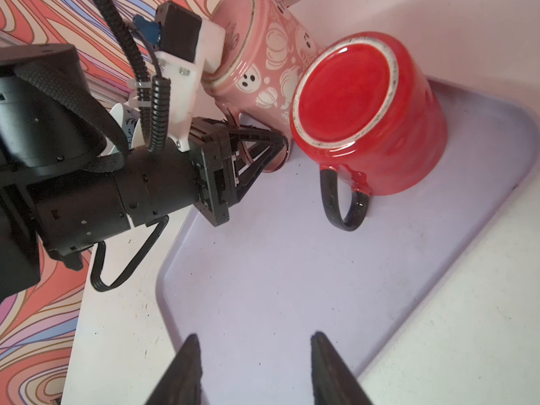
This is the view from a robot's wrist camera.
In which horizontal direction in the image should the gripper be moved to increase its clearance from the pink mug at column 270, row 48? Left.
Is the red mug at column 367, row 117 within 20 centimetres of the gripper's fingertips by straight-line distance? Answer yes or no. Yes.
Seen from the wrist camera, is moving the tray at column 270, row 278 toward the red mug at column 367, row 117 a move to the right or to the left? Right.
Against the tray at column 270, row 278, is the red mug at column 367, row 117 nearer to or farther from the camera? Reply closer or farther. Closer.
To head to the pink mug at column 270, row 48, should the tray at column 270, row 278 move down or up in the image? Up.
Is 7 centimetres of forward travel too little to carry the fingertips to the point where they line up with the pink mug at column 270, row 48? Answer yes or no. Yes.
